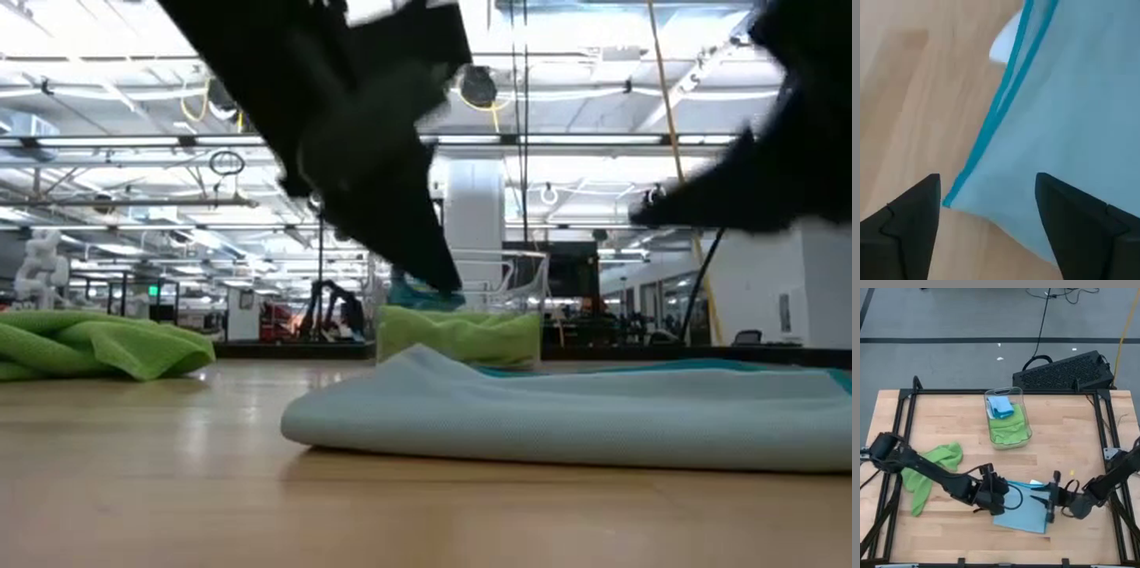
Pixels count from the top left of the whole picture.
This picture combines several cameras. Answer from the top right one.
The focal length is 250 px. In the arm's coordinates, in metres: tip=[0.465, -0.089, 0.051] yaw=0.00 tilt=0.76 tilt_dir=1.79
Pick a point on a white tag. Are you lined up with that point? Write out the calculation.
White tag: at (1004, 42)
Where the gripper would land if lowered vertically: (1000, 205)
Error right in the image ≈ 0.010 m
Error up in the image ≈ 0.132 m
Image right, in the arm's axes = (cos(yaw), sin(yaw)) = (cos(0.00), sin(0.00)) = (1.000, 0.000)
Image up, in the arm's axes = (-sin(yaw), cos(yaw)) = (0.000, 1.000)
Move = error right * image right + error up * image up = 0.010 * (1.000, 0.000) + 0.132 * (0.000, 1.000) = (0.010, 0.132) m
Goal = tip + move = (0.465, -0.089) + (0.010, 0.132) = (0.475, 0.043) m
Length of the move = sqrt(0.010^2 + 0.132^2) = 0.132 m
Lined up (within 0.02 m)? 0.132 >= 0.02, so no
